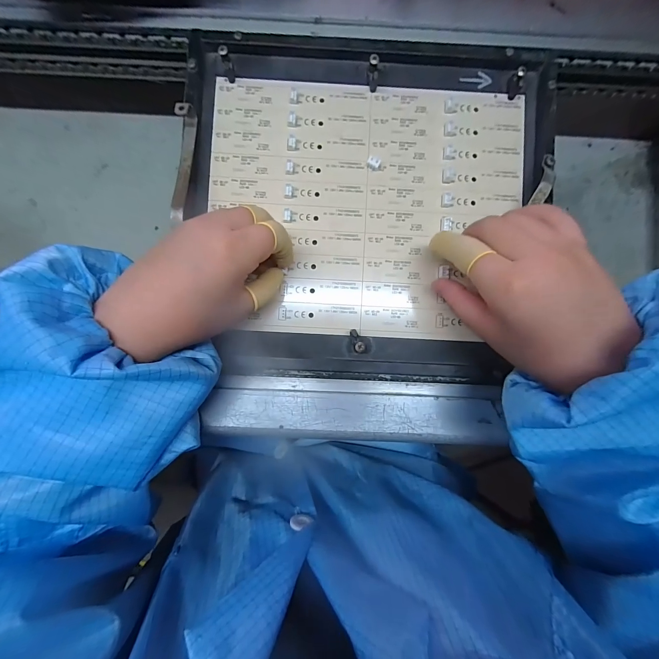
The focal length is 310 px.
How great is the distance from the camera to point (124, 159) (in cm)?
36.5

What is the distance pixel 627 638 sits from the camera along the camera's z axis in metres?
0.19

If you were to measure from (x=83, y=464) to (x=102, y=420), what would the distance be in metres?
0.03

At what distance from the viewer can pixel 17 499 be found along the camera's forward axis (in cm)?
17.9

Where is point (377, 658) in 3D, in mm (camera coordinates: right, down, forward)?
(25, 171, 161)

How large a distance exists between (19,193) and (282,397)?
16.12 inches

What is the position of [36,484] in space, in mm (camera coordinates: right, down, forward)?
(-176, 93, 185)

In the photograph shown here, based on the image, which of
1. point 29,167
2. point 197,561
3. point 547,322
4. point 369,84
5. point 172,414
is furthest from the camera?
point 29,167

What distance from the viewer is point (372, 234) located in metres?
0.26

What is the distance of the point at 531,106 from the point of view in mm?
260

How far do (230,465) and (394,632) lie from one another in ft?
0.82

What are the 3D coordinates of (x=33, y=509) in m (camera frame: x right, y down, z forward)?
(-0.175, 0.106, 0.183)

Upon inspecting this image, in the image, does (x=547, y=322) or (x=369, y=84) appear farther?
(x=369, y=84)

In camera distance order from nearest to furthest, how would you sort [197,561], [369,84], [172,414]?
[172,414]
[197,561]
[369,84]

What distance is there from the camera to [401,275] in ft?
0.85

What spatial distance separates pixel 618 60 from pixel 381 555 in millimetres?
445

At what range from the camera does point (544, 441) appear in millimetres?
187

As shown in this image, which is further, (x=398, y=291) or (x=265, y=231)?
(x=398, y=291)

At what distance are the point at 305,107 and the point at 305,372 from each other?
222 mm

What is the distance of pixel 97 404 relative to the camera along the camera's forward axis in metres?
0.18

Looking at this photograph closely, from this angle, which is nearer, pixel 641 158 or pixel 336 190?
pixel 336 190

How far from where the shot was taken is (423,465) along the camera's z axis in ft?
1.36

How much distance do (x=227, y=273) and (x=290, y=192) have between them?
114mm
